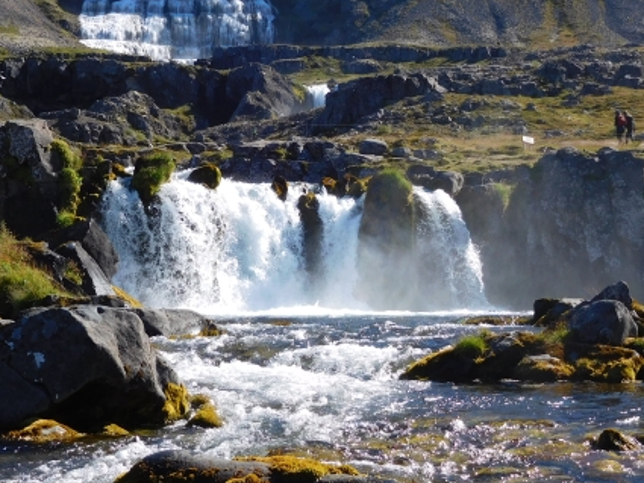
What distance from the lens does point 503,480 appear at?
13457 mm

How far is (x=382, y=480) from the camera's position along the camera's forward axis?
1246 centimetres

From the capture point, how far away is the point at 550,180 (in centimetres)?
5015

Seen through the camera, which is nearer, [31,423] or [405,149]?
[31,423]

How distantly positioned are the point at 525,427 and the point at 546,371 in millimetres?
5738

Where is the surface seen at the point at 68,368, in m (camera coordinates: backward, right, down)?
(-15.89, -4.08, 2.06)

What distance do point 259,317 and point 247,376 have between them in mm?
17235

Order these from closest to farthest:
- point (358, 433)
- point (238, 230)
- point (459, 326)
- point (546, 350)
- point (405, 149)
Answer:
point (358, 433) < point (546, 350) < point (459, 326) < point (238, 230) < point (405, 149)

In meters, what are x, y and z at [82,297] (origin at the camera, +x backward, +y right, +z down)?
(-31.18, -7.59, 1.78)

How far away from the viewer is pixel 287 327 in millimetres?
32717

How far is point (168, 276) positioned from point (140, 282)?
4.42 feet

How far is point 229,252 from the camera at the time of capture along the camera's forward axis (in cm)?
4747

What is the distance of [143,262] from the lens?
4567 cm

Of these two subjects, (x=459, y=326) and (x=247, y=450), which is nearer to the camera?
(x=247, y=450)

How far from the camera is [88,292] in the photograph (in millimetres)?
35838

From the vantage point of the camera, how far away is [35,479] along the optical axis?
43.0 ft

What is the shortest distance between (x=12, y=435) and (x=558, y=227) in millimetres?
38458

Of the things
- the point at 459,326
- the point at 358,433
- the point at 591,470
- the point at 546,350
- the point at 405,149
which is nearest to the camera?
the point at 591,470

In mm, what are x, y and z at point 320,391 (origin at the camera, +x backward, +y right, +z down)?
(-20895, -43, 3120)

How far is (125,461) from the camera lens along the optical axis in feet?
46.4

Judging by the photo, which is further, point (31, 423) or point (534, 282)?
point (534, 282)

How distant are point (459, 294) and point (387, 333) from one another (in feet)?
60.0

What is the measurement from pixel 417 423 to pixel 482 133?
5978 centimetres
